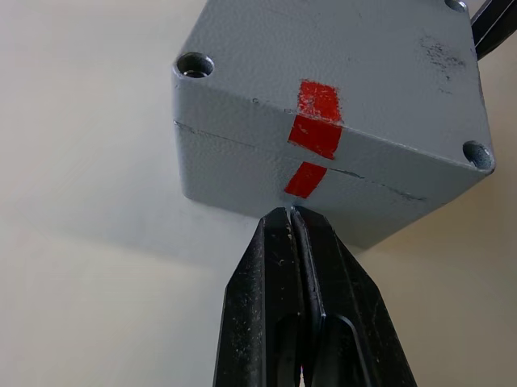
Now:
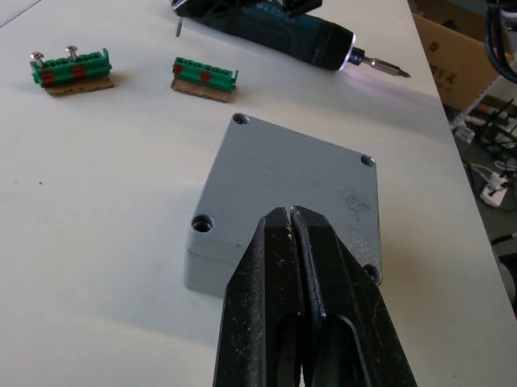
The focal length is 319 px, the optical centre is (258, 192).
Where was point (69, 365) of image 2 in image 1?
[26, 299]
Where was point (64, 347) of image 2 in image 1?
[18, 276]
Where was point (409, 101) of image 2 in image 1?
out of view
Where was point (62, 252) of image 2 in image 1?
[16, 155]
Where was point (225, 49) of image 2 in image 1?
out of view
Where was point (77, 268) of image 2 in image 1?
[37, 176]
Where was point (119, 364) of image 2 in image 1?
[96, 297]
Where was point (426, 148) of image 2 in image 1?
hidden
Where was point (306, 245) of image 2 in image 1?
on the gripper
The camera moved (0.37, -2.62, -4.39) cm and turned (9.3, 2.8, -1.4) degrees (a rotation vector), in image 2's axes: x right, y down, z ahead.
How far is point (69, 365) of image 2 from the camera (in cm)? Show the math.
Match in image 1: (26, 299)
Lens distortion: small
Corrected for the turn = (26, 299) rotated by (-9.3, -2.8, 1.4) degrees = (-21, 360)
Parallax in x = -21 - 69 = -90 px
Pixels from centre = -21 - 258 = -279 px
Depth = (focal length × move right - pixels from centre × move ahead) / parallax = (319 × 0.37 - (-279) × (-4.39)) / (-90) = (118.03 - 1224.81) / (-90) = -1106.78 / (-90) = 12.3 cm
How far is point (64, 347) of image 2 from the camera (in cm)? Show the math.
Match in image 1: (18, 276)
Lens distortion: small
Corrected for the turn = (18, 276) rotated by (-9.3, -2.8, 1.4) degrees = (-26, 332)
Parallax in x = -26 - 64 = -90 px
Pixels from centre = -26 - 258 = -284 px
Depth = (focal length × move right - pixels from centre × move ahead) / parallax = (319 × 0.37 - (-284) × (-4.39)) / (-90) = (118.03 - 1246.76) / (-90) = -1128.73 / (-90) = 12.5 cm
